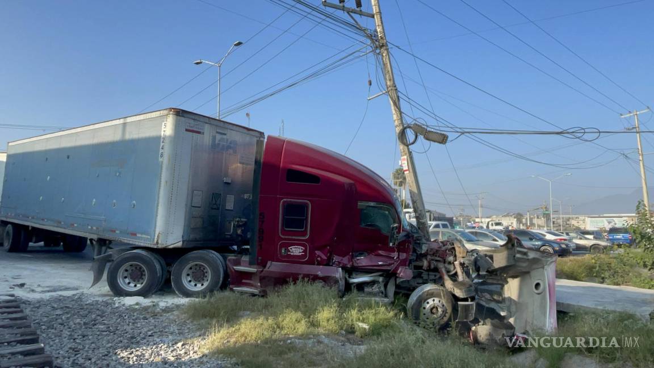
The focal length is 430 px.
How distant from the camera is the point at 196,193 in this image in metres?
9.62

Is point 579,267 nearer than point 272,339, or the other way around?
point 272,339

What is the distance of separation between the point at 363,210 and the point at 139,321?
4717 mm

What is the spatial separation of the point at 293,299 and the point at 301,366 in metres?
2.25

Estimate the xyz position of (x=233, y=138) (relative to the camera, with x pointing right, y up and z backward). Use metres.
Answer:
(-2.31, 1.11, -10.45)

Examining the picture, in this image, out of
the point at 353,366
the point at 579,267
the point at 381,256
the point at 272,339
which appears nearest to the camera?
the point at 353,366

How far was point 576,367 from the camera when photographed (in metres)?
5.41

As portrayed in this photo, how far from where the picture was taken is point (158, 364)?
17.0ft

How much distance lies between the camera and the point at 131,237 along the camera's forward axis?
31.5 ft

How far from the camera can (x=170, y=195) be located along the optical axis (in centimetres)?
916

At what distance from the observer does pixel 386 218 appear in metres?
9.06

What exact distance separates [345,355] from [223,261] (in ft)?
15.2

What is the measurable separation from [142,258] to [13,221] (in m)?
9.75

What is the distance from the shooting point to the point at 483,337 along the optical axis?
674 cm

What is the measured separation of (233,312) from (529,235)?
23404 mm

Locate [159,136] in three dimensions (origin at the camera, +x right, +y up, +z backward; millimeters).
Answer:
(-3704, 1047, -9398)

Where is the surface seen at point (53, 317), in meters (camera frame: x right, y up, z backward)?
(-4.74, -2.30, -7.36)

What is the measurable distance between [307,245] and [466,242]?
34.8 feet

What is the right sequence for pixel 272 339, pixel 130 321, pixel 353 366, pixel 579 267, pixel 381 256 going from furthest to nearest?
pixel 579 267 > pixel 381 256 > pixel 130 321 > pixel 272 339 > pixel 353 366

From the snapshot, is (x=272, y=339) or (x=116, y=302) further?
(x=116, y=302)

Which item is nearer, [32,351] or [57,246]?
[32,351]

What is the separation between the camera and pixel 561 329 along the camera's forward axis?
22.4 ft

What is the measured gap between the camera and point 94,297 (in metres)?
9.29
